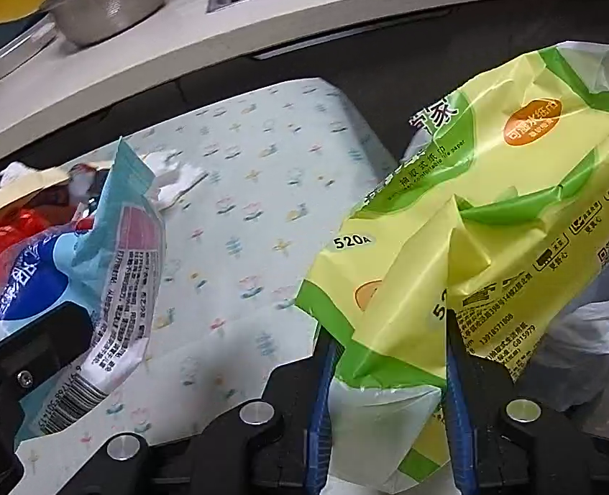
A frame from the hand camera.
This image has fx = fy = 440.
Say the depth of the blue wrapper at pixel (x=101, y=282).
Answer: 138 mm
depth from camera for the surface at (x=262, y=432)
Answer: 77 mm
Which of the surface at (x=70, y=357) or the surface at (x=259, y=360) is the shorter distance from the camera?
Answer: The surface at (x=70, y=357)
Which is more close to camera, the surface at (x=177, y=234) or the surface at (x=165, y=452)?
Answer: The surface at (x=165, y=452)
